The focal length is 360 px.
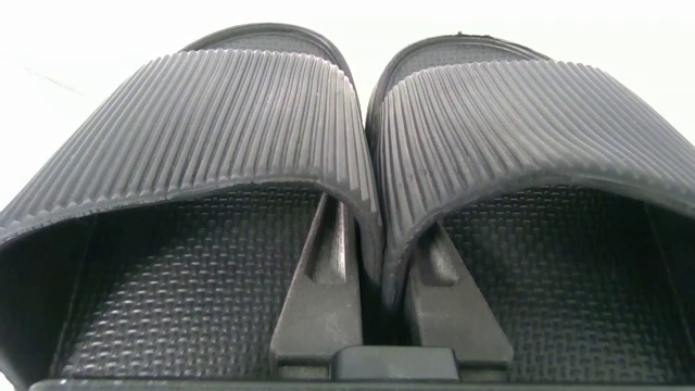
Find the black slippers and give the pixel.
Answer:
[250, 120]

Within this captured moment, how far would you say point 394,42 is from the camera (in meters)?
0.27

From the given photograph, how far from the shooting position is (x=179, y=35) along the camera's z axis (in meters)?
0.28

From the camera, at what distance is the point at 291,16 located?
287mm

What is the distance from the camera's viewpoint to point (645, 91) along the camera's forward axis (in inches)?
9.77
